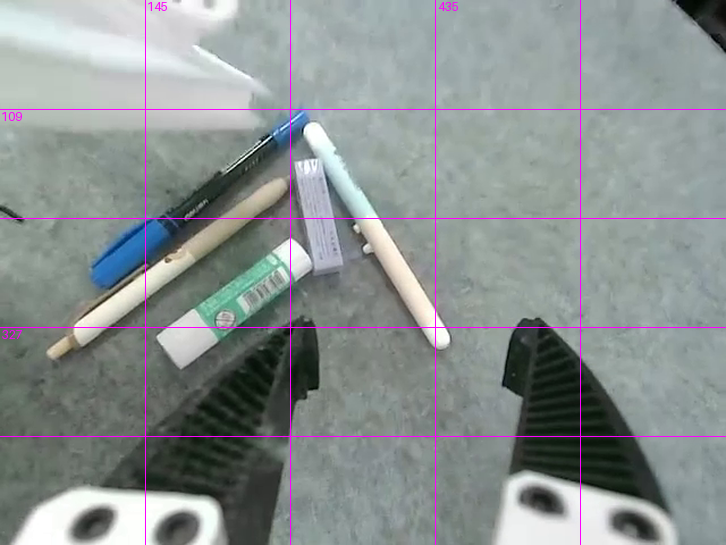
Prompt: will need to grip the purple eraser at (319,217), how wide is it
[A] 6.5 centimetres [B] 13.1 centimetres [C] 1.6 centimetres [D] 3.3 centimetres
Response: C

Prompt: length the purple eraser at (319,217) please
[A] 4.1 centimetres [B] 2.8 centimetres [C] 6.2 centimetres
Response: C

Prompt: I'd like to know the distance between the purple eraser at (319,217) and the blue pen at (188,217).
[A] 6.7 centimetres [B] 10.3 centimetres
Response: A

